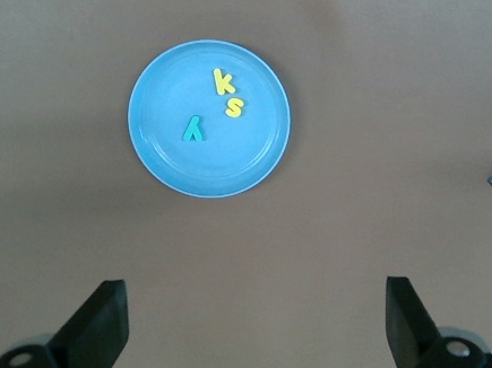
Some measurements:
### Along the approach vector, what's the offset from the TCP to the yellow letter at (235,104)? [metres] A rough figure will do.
0.39 m.

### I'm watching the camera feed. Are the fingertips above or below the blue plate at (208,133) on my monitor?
Below.

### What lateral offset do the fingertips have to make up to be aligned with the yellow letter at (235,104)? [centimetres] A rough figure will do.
Left by 5 cm.

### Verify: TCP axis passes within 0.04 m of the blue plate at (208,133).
No.

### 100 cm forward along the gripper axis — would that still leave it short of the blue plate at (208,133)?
No.

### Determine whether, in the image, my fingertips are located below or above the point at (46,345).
Above.

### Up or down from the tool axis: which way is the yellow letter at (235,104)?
Up.

